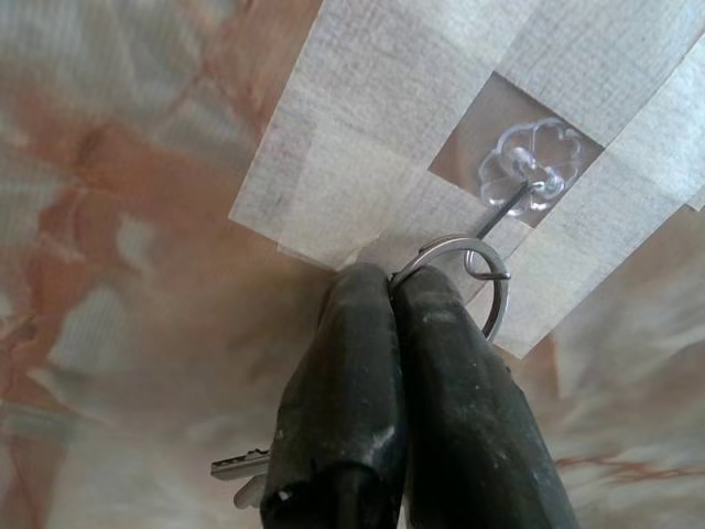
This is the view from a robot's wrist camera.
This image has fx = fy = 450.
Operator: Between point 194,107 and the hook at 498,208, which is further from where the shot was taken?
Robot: The hook at 498,208 is more distant.
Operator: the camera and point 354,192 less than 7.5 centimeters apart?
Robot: No
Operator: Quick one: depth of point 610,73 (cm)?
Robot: It's roughly 8.6 centimeters from the lens.
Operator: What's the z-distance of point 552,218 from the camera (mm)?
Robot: 106 millimeters, roughly.
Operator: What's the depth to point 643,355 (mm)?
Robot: Depth: 149 millimeters.
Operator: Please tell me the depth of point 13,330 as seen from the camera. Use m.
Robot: 0.104 meters, roughly.
